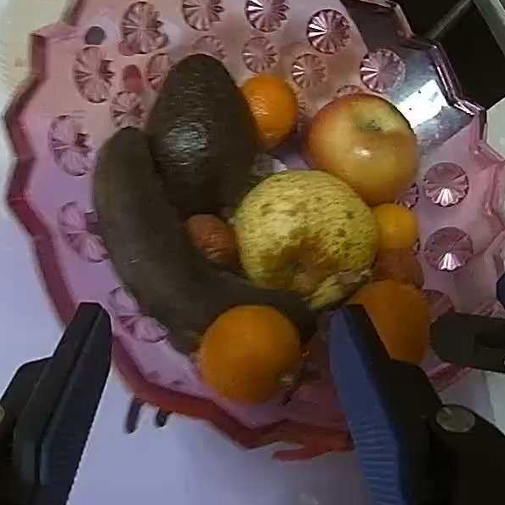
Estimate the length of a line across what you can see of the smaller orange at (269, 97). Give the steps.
True size ≈ 3.9 cm
Edges: (261, 73), (284, 138)
Size in the image = √((284 - 261)² + (138 - 73)²) = 69 px
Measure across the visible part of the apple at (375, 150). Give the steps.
True size ≈ 6.3 cm
Edges: (319, 112), (413, 176)
Size in the image = √((413 - 319)² + (176 - 112)²) = 114 px
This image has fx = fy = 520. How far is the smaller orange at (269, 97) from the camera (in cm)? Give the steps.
Distance from the camera = focal length · true size / size in the image = 520 · 3.9 / 69 = 29.4 cm
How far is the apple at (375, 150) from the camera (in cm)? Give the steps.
Distance from the camera = focal length · true size / size in the image = 520 · 6.3 / 114 = 28.7 cm
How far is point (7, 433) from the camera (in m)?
0.07
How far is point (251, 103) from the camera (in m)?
0.28
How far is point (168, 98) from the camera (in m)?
0.25
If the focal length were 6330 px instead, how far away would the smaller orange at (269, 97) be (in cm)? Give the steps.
Distance from the camera = focal length · true size / size in the image = 6330 · 3.9 / 69 = 357.8 cm
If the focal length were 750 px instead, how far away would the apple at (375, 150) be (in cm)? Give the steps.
Distance from the camera = focal length · true size / size in the image = 750 · 6.3 / 114 = 41.4 cm
